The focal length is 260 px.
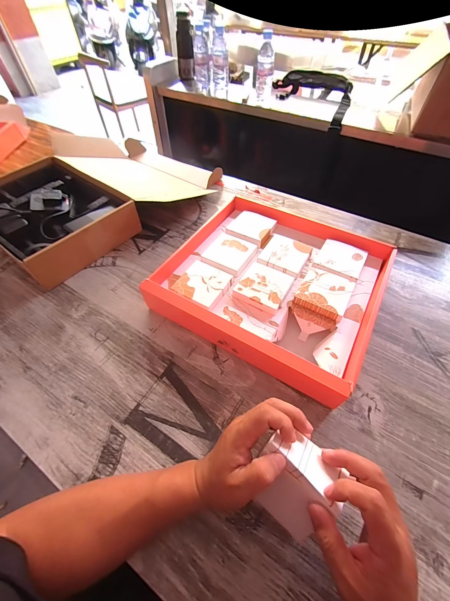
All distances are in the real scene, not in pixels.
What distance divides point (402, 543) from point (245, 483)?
13.7 cm

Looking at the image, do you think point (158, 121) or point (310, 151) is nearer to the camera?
point (158, 121)

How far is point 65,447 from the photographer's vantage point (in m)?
0.367

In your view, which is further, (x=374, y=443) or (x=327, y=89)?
(x=327, y=89)

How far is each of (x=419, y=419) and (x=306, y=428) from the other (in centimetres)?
21.9

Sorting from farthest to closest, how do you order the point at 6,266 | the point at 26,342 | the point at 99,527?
1. the point at 6,266
2. the point at 26,342
3. the point at 99,527

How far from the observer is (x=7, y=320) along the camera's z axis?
1.638 ft

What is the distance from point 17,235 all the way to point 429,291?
2.984 ft

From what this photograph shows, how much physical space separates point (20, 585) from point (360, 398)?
437 mm

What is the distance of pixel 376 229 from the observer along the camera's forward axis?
64.8 cm

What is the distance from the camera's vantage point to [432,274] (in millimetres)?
555

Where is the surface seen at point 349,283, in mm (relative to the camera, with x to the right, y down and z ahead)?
(226, -31, 468)

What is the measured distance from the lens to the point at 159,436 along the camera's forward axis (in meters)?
0.374

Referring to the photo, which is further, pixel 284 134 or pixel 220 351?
pixel 284 134

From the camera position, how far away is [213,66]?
41.12 inches

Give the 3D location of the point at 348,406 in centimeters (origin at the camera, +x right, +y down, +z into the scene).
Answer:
(18.9, 16.2, 39.3)

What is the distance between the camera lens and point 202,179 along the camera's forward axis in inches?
32.70

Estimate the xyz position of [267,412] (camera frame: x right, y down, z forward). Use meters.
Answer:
(0.045, 0.119, 0.275)

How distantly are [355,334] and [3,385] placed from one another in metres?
0.583

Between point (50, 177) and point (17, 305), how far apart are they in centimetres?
37.8

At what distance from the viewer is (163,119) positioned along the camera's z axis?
4.052 feet

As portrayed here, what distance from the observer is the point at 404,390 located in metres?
0.407

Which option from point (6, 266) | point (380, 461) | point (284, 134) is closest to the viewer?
point (380, 461)
